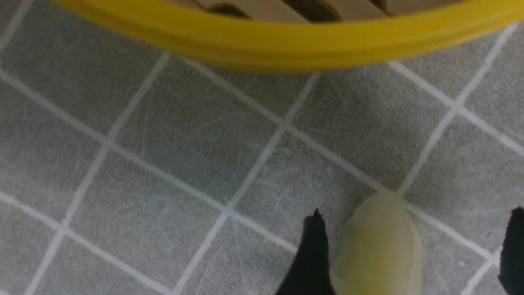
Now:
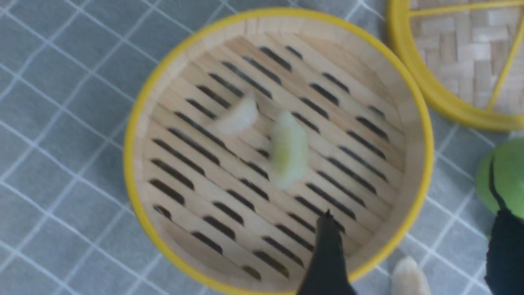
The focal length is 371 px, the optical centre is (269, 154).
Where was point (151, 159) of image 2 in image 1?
out of view
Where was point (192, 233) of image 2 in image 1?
out of view
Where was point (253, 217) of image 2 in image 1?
out of view
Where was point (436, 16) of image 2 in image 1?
out of view
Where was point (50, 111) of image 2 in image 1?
out of view
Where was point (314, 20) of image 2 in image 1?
out of view
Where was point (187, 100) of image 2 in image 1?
out of view
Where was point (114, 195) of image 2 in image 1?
out of view
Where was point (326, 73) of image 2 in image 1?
out of view
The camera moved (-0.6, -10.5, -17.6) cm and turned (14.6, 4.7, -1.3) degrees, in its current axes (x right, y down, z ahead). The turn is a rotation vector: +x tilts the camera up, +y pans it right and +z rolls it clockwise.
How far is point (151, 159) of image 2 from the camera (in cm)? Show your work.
Same point in image 1: out of view, so can't triangulate
Depth by eye ≈ 28.3 cm
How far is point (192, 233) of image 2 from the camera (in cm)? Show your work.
Same point in image 1: out of view, so can't triangulate
Depth by eye ≈ 28.4 cm
